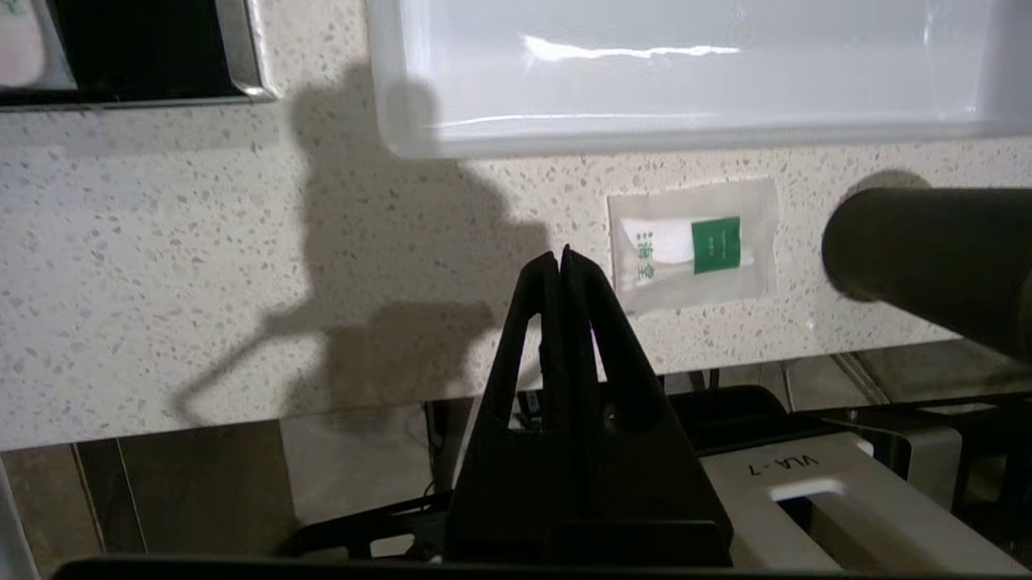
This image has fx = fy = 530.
Query: Out of the green label and the plain white packet, which is the smaller object in actual size?
Result: The green label
Query: which direction does the green label have to move sideways to be centered in the pic?
Result: Left
